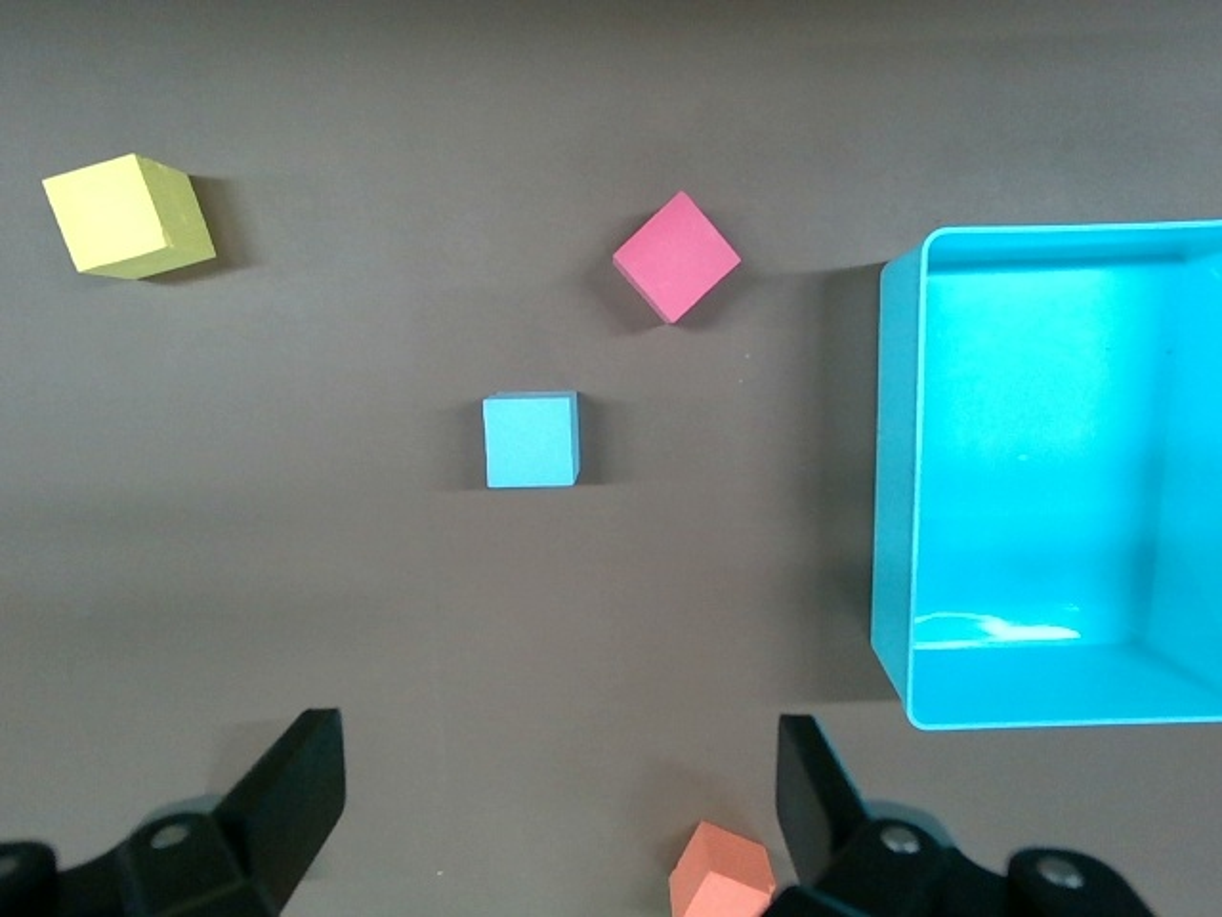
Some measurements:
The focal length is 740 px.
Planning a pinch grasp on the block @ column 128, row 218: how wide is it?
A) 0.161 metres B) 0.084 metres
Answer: B)
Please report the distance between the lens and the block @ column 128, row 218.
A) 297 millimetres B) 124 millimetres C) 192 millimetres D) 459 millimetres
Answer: D)
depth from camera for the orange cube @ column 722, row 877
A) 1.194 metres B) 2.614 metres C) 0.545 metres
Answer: C)
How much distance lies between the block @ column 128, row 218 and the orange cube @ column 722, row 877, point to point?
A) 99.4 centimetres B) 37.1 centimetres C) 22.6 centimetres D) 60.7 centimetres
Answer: D)
